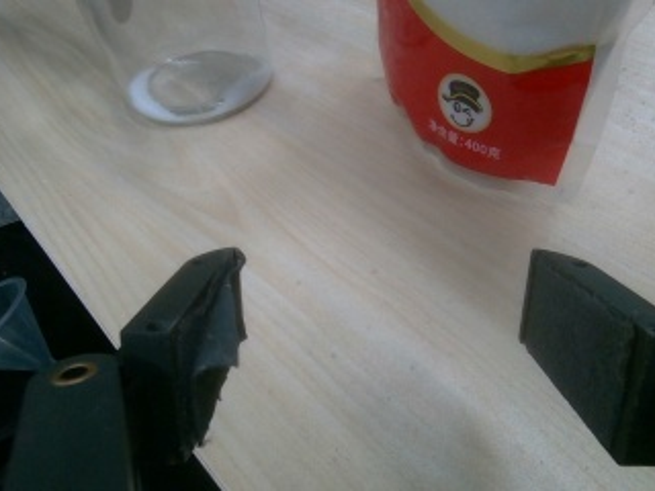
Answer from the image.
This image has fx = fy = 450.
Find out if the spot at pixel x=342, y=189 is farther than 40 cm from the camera No.
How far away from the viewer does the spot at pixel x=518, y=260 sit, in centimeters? 16.0 cm.
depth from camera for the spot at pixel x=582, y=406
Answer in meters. 0.078 m.
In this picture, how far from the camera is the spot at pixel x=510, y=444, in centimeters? 12.3 cm.
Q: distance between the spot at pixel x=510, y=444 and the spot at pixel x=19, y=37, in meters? 0.375 m.
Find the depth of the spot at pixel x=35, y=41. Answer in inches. 11.8 in.
